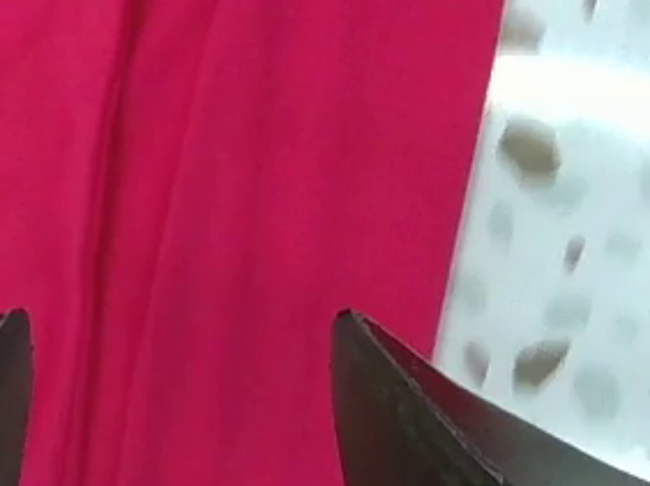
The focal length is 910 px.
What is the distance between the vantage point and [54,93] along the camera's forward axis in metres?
0.319

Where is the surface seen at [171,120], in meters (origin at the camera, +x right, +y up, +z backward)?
(-0.054, 0.043, -0.316)

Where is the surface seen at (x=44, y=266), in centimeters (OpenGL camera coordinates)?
(-10.4, -0.9, -32.7)

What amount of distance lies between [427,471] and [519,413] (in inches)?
9.04

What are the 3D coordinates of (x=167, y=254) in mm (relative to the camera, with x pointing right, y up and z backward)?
(-56, -4, -320)

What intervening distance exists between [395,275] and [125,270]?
0.315 ft

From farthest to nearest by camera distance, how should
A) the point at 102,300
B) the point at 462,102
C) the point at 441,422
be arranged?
the point at 102,300 > the point at 462,102 > the point at 441,422

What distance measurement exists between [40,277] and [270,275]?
0.289 feet

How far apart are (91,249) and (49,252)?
1.6 centimetres

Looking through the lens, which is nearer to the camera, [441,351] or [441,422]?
[441,422]

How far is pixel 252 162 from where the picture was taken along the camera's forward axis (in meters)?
0.313

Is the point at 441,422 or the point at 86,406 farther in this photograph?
the point at 86,406

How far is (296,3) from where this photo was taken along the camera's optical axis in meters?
0.304

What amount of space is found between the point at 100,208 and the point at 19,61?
0.062 metres

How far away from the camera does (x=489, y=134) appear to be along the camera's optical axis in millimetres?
306

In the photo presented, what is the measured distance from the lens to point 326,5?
302 millimetres

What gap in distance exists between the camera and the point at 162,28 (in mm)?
312

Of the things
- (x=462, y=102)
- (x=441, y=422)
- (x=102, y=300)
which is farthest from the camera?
(x=102, y=300)

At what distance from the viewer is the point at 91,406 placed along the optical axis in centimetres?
33.3

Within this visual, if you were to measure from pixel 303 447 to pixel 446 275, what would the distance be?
0.254 ft

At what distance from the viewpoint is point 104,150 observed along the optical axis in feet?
1.048

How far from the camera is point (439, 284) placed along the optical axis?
0.310 metres
